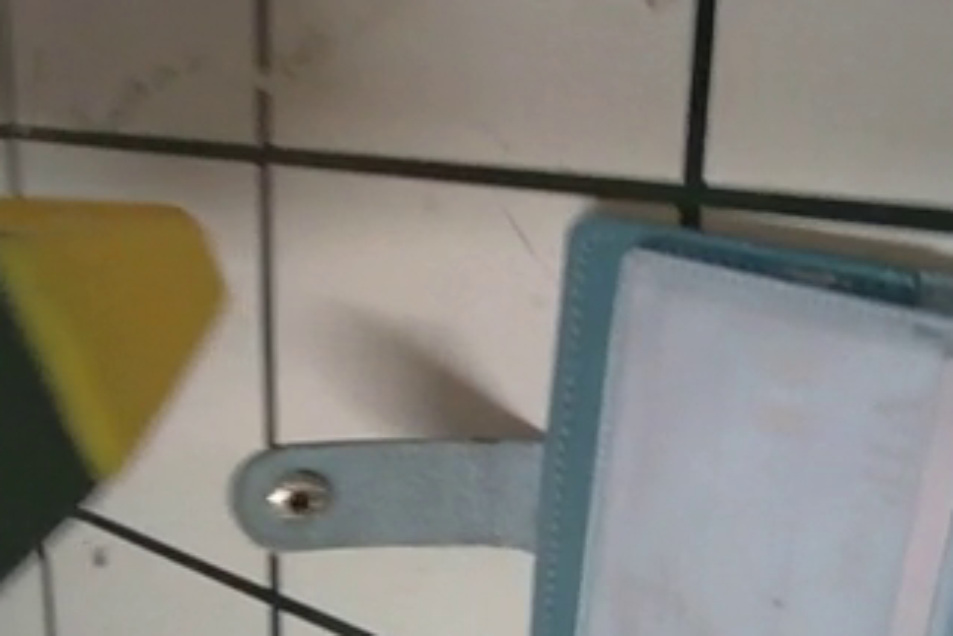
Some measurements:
real length of the snap strap at (389, 492) (centimeters)? -> around 5.4 centimeters
Can you see whether the credit card at (759, 522) or the snap strap at (389, 492) is farther from the camera? -> the snap strap
